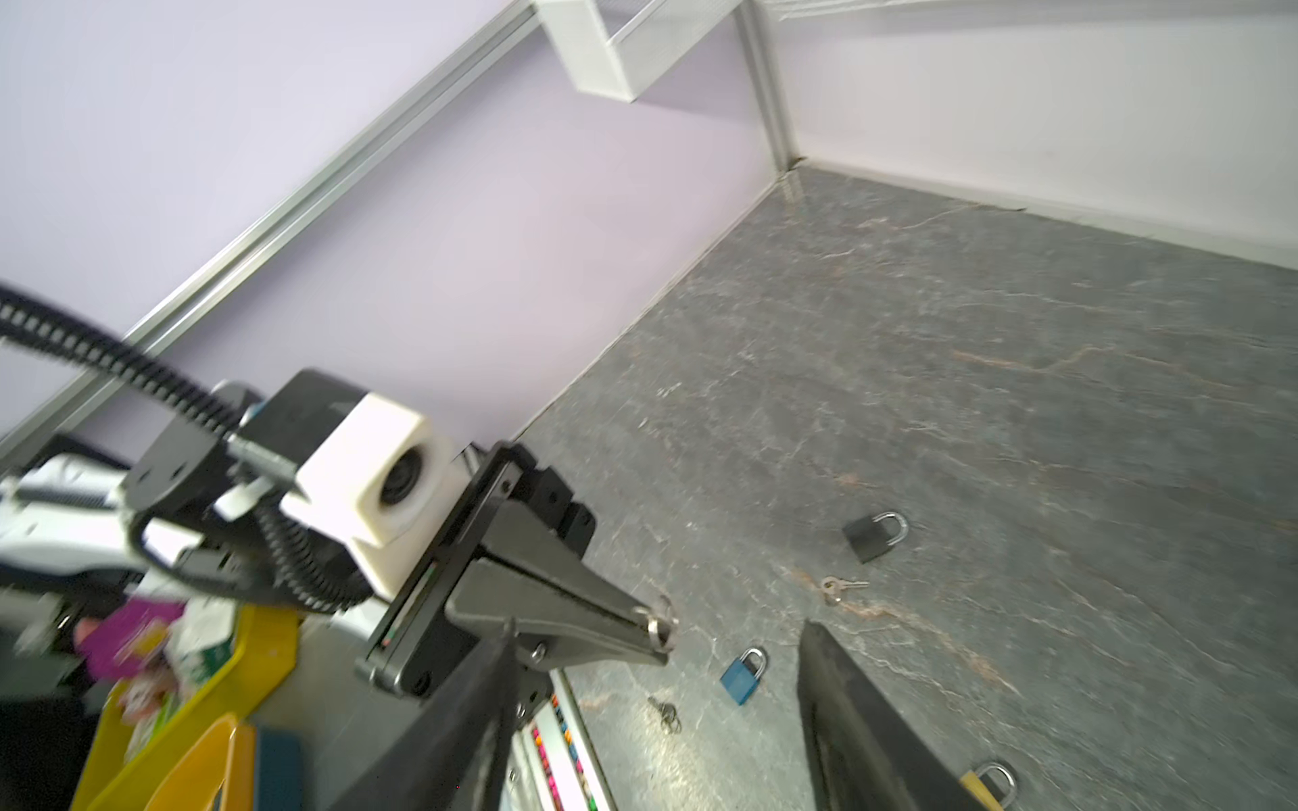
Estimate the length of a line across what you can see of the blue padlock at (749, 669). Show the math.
Physical size ≈ 4.6 cm
Edges: (729, 694), (764, 651)
Apparent size = √((764 − 729)² + (694 − 651)²) = 55 px
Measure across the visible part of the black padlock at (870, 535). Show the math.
Physical size ≈ 5.7 cm
Edges: (849, 547), (906, 517)
Apparent size = √((906 − 849)² + (547 − 517)²) = 64 px
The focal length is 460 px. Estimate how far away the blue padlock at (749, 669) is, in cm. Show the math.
Depth = focal length × physical size / apparent size = 460 × 4.6 / 55 = 38.5 cm
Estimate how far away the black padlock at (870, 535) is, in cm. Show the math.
Depth = focal length × physical size / apparent size = 460 × 5.7 / 64 = 41.0 cm
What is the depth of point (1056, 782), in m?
0.29
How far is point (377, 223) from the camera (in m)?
0.55
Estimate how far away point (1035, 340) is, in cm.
44.1
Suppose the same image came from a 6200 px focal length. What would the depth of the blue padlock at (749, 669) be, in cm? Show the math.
Depth = focal length × physical size / apparent size = 6200 × 4.6 / 55 = 518.5 cm
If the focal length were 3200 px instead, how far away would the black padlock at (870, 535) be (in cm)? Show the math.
Depth = focal length × physical size / apparent size = 3200 × 5.7 / 64 = 285.0 cm
